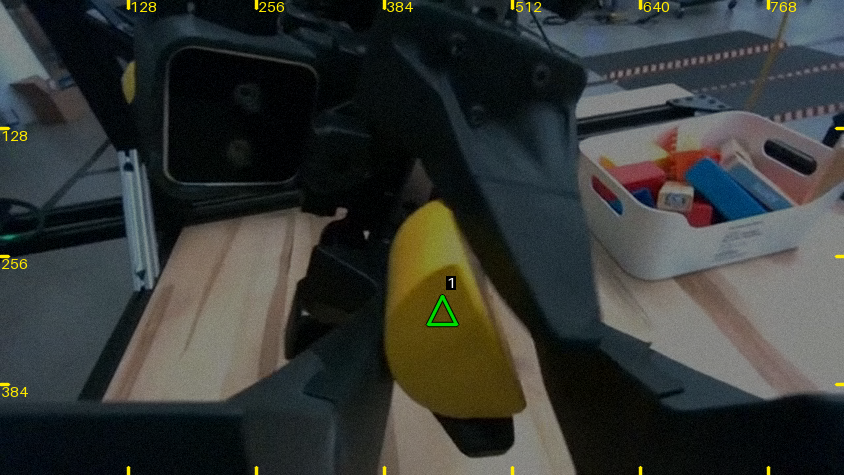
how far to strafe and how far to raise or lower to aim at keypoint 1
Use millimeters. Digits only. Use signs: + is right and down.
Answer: [-8, -16]
